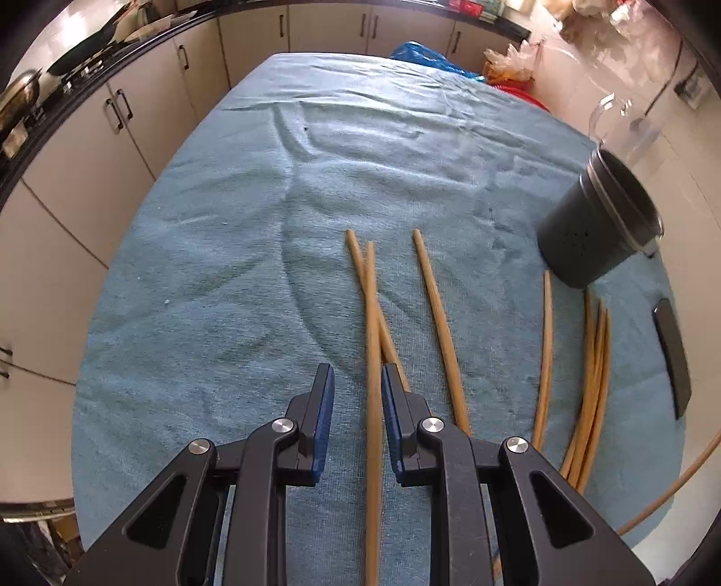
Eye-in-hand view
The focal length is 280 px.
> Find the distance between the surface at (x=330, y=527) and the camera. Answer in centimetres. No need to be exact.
11 centimeters
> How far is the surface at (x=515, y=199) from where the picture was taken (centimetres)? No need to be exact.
22 centimeters
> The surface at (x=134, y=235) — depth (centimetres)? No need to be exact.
17 centimeters
